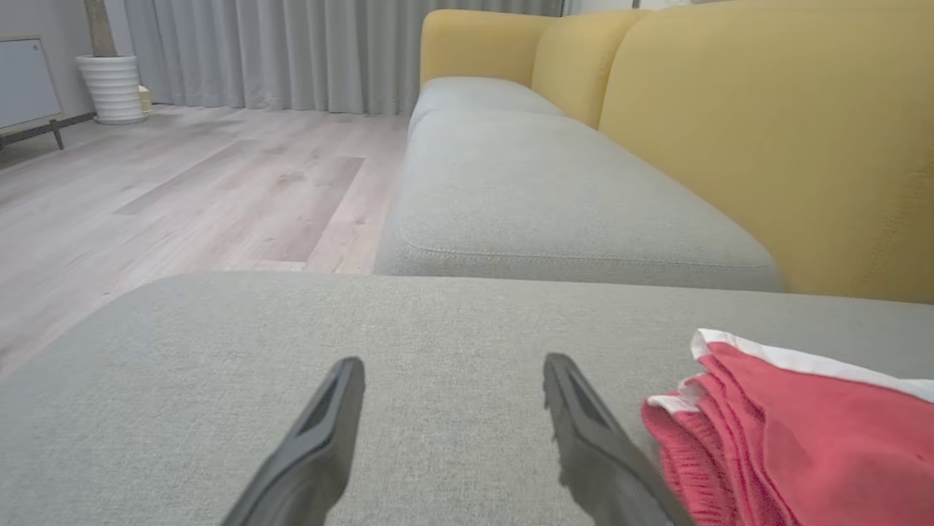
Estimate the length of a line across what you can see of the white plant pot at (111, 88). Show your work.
True span ≈ 27.2 cm
Endpoints: (90, 92), (138, 84)
Span in pixels = √((138 − 90)² + (92 − 84)²) = 49 px
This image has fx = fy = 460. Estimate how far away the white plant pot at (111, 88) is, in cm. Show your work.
Distance from the camera = focal length × true span ÷ span in pixels = 460 × 27.2 ÷ 49 = 255.3 cm
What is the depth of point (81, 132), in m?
2.485
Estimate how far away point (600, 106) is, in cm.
149.9
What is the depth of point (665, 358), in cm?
31.5
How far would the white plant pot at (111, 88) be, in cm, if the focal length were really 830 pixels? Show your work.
Distance from the camera = focal length × true span ÷ span in pixels = 830 × 27.2 ÷ 49 = 460.7 cm
